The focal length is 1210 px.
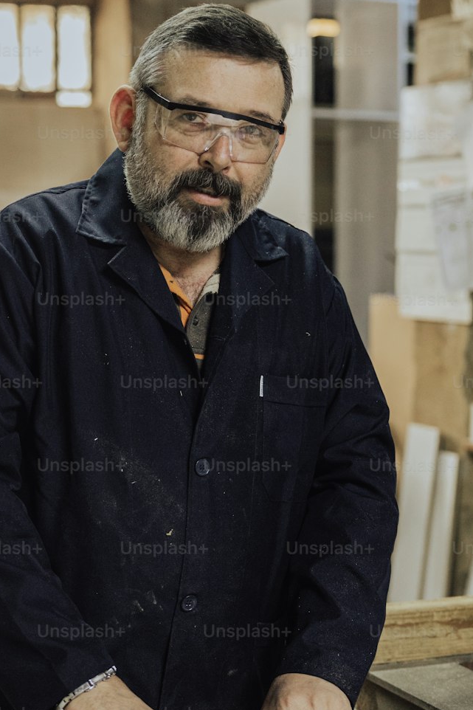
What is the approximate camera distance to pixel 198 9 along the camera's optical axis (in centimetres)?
171

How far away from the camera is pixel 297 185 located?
594cm

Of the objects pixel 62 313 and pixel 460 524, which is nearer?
pixel 62 313

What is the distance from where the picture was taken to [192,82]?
5.45 feet

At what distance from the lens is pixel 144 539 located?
1.71 m

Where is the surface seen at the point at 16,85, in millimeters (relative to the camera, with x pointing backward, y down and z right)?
(-8232, -1857, -1514)

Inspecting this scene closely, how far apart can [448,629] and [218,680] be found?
18.6 inches

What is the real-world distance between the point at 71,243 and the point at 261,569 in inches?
22.2

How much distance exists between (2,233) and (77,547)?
1.51ft

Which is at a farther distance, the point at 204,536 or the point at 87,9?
the point at 87,9

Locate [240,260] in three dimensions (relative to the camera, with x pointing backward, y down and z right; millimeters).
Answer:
(-1860, -146, 6)

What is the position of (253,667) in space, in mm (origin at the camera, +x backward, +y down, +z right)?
(-1850, 475, 26)

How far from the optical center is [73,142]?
26.2 ft

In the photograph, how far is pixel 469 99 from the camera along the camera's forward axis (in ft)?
14.1

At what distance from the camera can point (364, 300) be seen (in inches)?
254

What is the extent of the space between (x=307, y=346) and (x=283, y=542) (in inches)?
11.9

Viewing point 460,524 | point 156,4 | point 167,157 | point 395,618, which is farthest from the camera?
point 156,4

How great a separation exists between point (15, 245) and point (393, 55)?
483 centimetres

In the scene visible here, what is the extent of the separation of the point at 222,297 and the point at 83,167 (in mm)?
6389

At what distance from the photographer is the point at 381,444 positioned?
191cm

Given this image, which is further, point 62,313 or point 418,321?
point 418,321

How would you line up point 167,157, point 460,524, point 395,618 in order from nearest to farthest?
point 167,157 → point 395,618 → point 460,524

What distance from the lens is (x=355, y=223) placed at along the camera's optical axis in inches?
254
